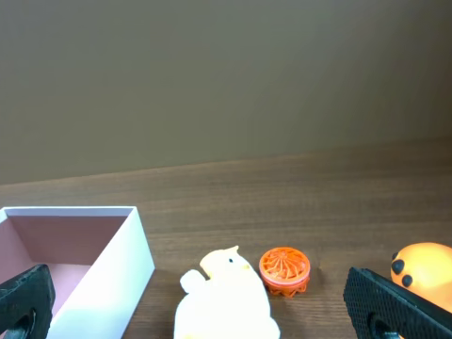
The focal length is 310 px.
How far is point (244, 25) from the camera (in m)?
0.525
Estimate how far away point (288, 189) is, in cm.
50.4
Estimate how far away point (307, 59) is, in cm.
54.4
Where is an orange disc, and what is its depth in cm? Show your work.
Position in the image: (283, 262)
Edge pixels: (285, 248), (285, 295)
Size in pixels = 295 − 248 = 47 px
Real size ≈ 5.1 cm
Depth = focal length × real size ÷ size in pixels = 310 × 5.1 ÷ 47 = 33.6 cm
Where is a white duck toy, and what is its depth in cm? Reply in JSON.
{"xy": [223, 310], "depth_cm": 24.0}
